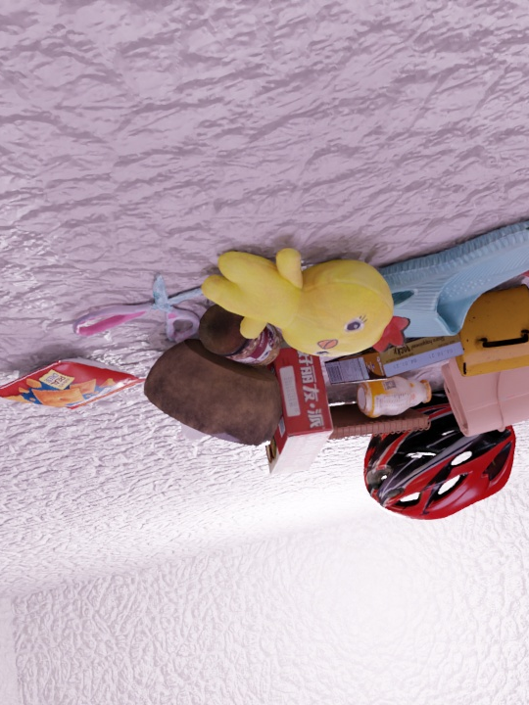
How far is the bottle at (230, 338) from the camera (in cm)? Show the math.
Endpoints: (199, 323), (277, 353)
True size ≈ 9.2 cm
Apparent size = sqrt((277 - 199)^2 + (353 - 323)^2) = 84 px
Focal length ≈ 900 px
Depth = focal length * true size / apparent size = 900 * 9.2 / 84 = 98.6 cm
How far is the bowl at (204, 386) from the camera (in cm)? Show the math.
Endpoints: (150, 368), (280, 419)
True size ≈ 16.0 cm
Apparent size = sqrt((280 - 150)^2 + (419 - 368)^2) = 140 px
Depth = focal length * true size / apparent size = 900 * 16.0 / 140 = 102.9 cm
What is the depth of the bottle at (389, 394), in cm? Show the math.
Endpoints: (356, 402), (431, 389)
True size ≈ 11.5 cm
Apparent size = sqrt((431 - 356)^2 + (402 - 389)^2) = 76 px
Depth = focal length * true size / apparent size = 900 * 11.5 / 76 = 136.2 cm
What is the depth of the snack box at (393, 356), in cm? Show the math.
Endpoints: (326, 377), (461, 343)
True size ≈ 17.0 cm
Apparent size = sqrt((461 - 326)^2 + (377 - 343)^2) = 139 px
Depth = focal length * true size / apparent size = 900 * 17.0 / 139 = 110.1 cm
